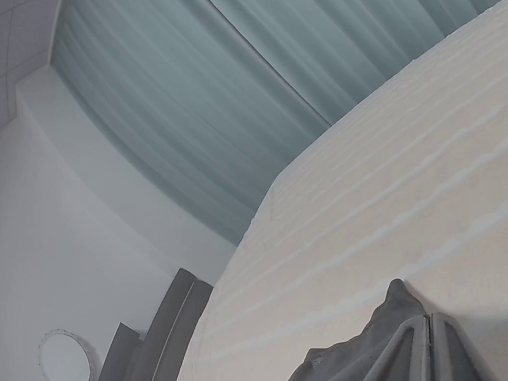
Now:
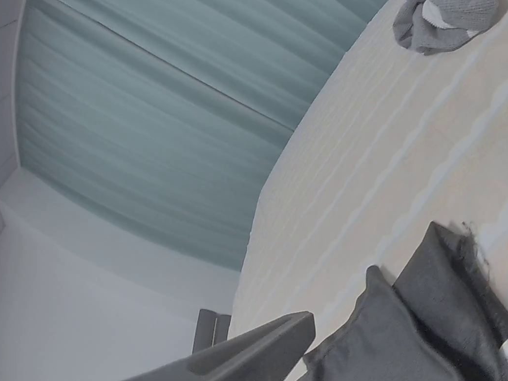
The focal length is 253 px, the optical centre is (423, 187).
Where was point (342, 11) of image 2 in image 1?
[421, 15]
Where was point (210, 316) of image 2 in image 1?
[188, 279]
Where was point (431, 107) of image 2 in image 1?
out of view
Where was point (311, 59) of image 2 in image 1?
[370, 54]
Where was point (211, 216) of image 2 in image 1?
[218, 180]
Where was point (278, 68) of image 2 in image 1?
[333, 53]
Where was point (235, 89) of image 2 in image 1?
[282, 60]
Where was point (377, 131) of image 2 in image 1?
[475, 217]
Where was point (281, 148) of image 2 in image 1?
[310, 136]
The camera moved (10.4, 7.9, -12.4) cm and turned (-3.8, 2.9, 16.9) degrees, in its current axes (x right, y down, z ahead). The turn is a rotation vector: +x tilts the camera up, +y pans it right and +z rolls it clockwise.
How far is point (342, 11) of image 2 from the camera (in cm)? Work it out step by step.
In image 1: (421, 15)
Lens distortion: too large to triangulate
Estimated depth: about 114.3 cm
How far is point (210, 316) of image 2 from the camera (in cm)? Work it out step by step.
In image 1: (188, 279)
Lens distortion: too large to triangulate
Estimated depth: about 158.2 cm
